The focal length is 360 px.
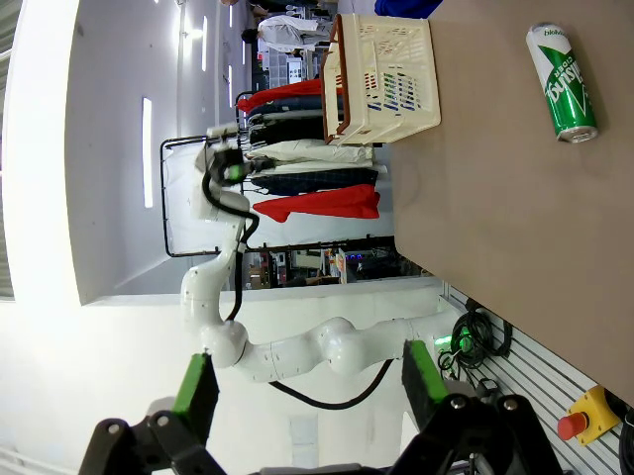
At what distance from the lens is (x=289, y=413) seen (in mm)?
1936

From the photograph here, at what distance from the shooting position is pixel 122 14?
2.431 meters

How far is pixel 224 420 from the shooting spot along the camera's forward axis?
1905 millimetres

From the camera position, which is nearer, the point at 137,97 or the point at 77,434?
the point at 77,434

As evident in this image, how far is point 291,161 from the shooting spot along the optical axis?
6.343 ft

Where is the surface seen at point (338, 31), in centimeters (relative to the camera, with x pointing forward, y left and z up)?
(65.8, -4.5, 45.0)

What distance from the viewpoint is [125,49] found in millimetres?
2617

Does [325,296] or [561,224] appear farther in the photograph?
[325,296]

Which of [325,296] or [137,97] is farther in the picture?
[137,97]

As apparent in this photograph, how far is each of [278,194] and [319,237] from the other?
923mm

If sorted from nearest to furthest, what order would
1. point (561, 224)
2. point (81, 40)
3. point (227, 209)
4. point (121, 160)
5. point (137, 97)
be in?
1. point (561, 224)
2. point (227, 209)
3. point (81, 40)
4. point (121, 160)
5. point (137, 97)

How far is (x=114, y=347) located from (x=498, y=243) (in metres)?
2.205

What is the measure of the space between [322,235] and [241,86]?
5830 millimetres

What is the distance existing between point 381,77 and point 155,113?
366.3 cm

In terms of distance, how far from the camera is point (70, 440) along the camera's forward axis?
2.002 m

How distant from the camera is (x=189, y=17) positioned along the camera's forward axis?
456.9cm

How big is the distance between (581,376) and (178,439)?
2.116 ft

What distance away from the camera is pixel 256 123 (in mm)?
2015

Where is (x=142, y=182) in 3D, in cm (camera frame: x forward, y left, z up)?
(317.4, 171.3, 61.0)

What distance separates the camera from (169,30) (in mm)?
3854

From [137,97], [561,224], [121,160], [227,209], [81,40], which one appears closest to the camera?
[561,224]

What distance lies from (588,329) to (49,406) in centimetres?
308.0

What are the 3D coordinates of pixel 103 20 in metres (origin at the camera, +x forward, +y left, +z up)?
(2.101, 1.733, 1.824)
